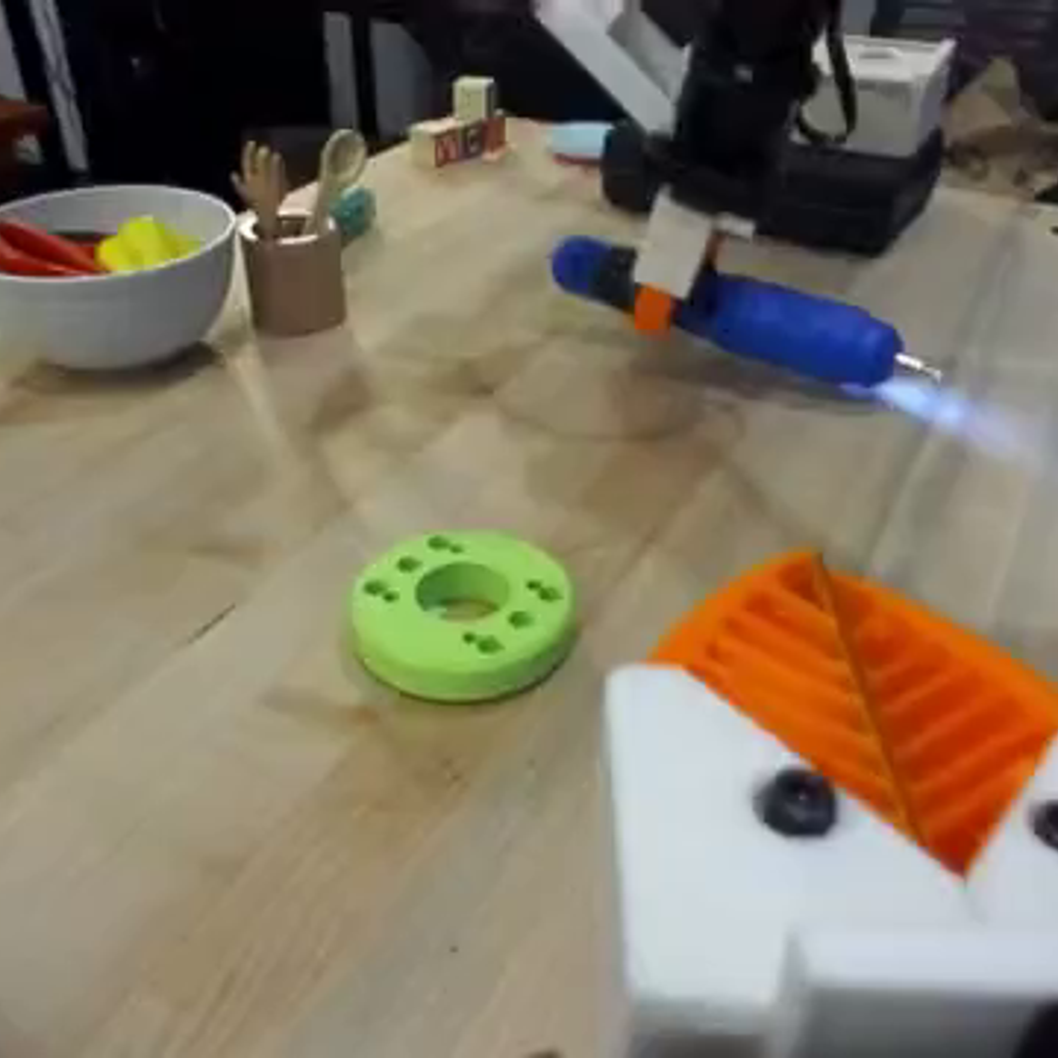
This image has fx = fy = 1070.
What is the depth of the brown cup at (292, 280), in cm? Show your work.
Real span ≈ 7.1 cm
Edges: (286, 213), (298, 332)
Span in pixels = √((298 − 286)² + (332 − 213)²) = 120 px
Distance from the camera = focal length × real span / span in pixels = 1070 × 7.1 / 120 = 63.3 cm
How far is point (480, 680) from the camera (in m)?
0.392
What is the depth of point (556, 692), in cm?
40.7
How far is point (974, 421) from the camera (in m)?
0.583
